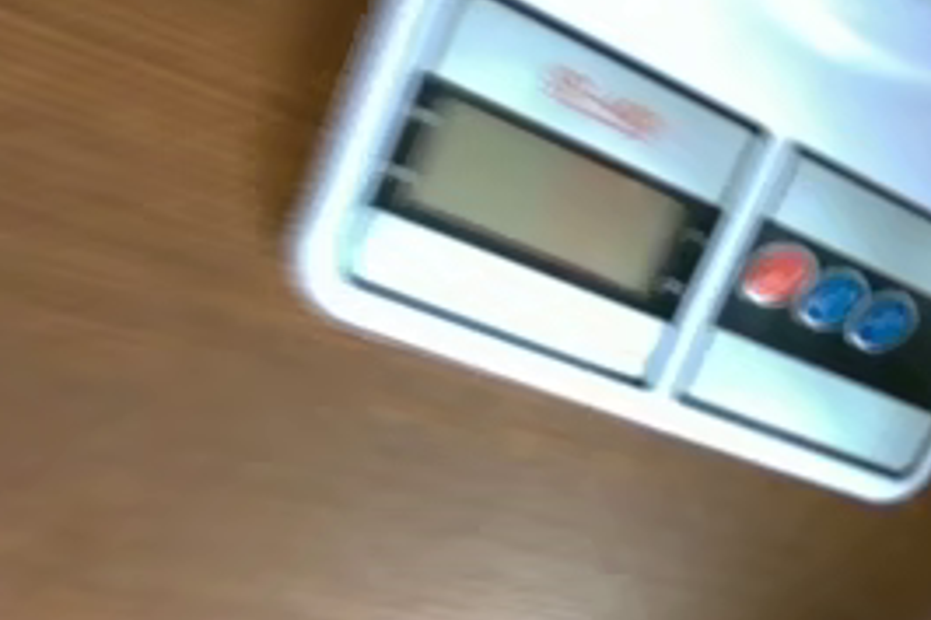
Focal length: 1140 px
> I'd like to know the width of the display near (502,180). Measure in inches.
Around 0.7 inches
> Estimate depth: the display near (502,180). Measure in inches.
Around 8.0 inches
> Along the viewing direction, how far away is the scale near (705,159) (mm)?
Around 216 millimeters
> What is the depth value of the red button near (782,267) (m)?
Around 0.231 meters
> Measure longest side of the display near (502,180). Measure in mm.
Around 52 millimeters
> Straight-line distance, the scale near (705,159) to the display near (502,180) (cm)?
Around 4.0 centimeters
